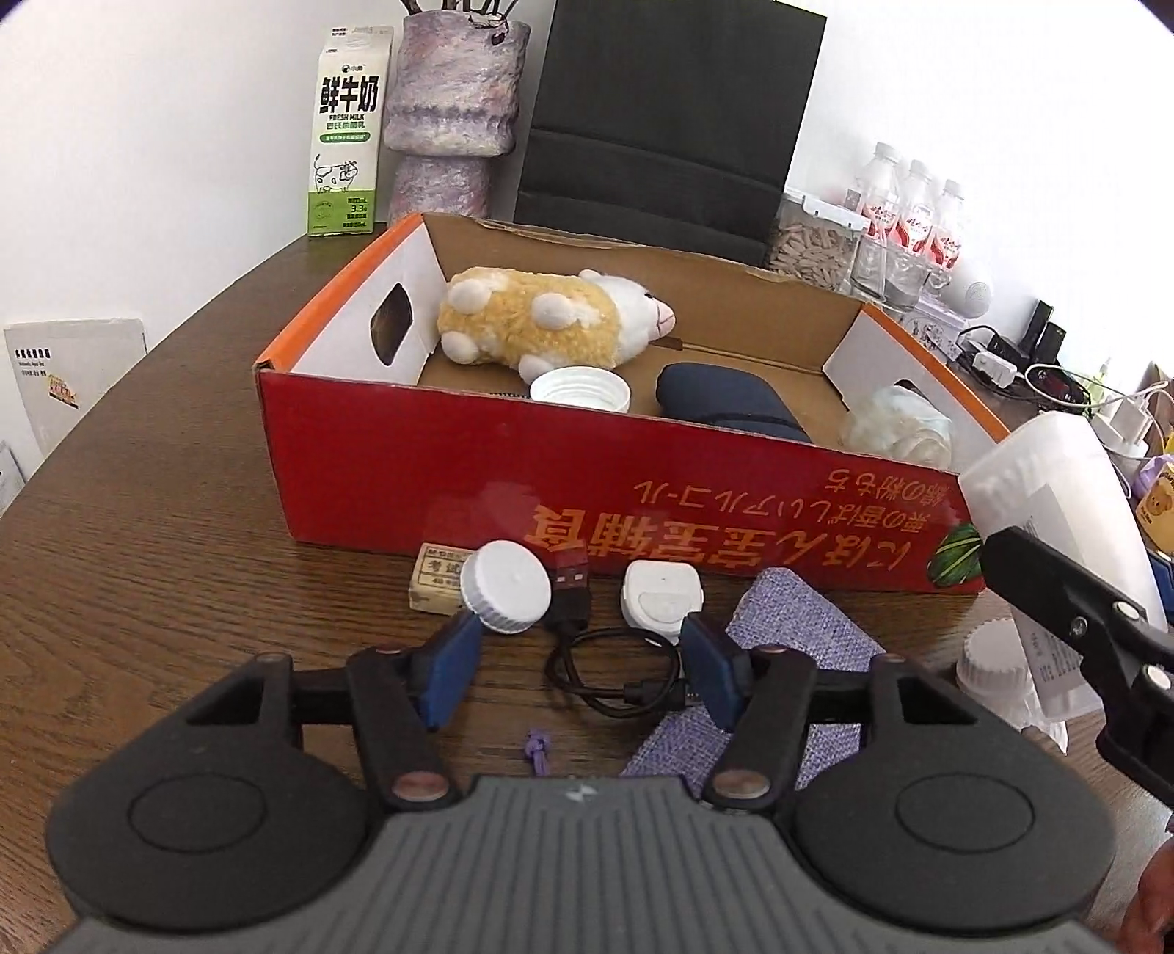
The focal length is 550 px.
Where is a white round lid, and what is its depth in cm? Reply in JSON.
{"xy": [503, 577], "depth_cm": 16.9}
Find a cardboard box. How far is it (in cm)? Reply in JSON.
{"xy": [397, 448], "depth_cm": 15.5}
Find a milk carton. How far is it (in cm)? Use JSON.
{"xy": [352, 64], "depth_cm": 37.8}
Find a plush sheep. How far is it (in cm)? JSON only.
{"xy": [532, 323], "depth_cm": 26.3}
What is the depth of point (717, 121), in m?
0.42
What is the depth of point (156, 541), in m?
0.17
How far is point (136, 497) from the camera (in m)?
0.18
